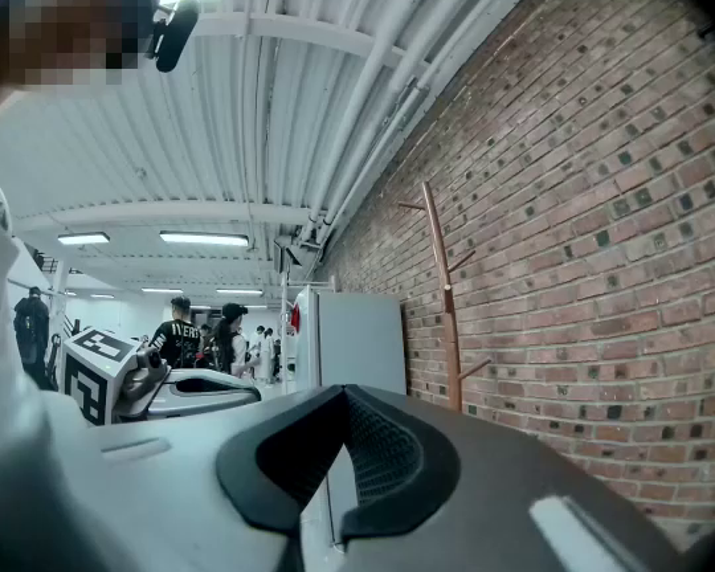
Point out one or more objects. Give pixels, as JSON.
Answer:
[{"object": "rack", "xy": [444, 291]}]

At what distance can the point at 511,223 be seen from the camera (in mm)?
610

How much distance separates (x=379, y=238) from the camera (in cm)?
156.9

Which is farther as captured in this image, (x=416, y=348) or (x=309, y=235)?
(x=309, y=235)

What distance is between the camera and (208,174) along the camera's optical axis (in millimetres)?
1703

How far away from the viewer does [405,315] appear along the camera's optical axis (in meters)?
1.21

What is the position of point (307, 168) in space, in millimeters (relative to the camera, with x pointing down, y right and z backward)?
(-1212, -503, -1869)

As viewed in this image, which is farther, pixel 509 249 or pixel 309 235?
pixel 309 235

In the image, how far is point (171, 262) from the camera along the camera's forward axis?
3199 millimetres

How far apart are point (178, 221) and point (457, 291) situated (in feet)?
12.05

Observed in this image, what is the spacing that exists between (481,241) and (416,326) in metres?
0.58

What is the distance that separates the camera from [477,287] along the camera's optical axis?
2.466 ft

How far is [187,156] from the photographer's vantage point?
4.561 ft

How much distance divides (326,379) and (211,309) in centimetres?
475.4

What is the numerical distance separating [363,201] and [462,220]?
1253 millimetres

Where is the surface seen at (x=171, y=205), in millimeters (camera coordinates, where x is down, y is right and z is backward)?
(-1022, -2295, -1836)

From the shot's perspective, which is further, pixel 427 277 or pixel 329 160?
pixel 329 160

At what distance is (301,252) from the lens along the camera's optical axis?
10.258 ft
